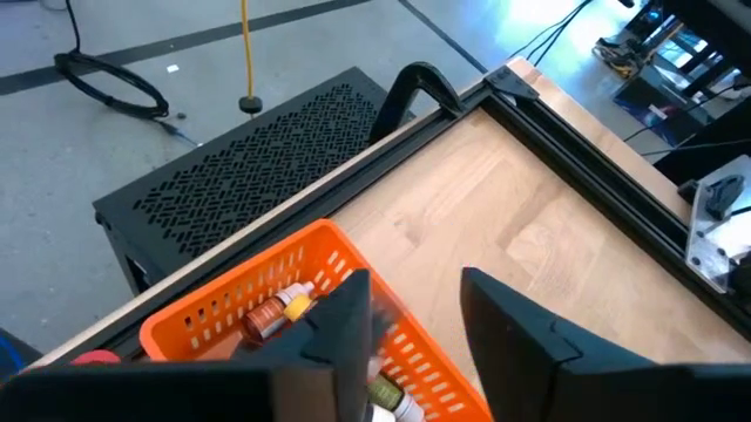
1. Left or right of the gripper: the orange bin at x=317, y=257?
Left.
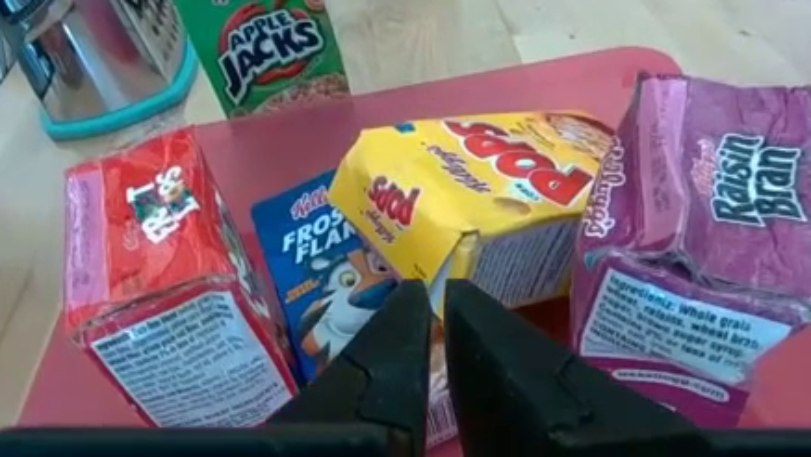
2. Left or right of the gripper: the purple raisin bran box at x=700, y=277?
Right.
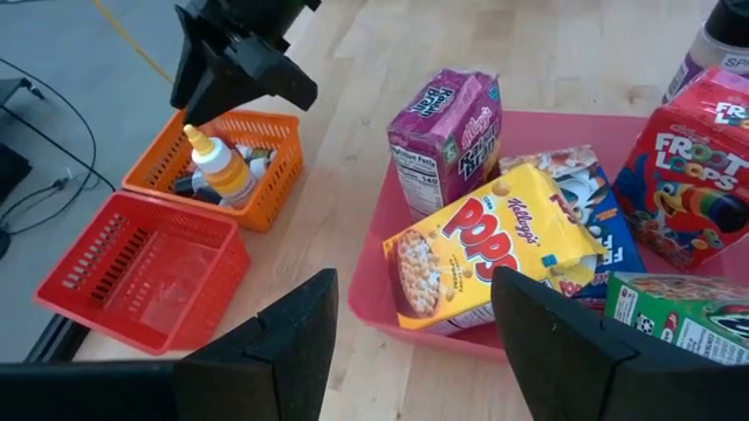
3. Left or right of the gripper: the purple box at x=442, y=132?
Right.
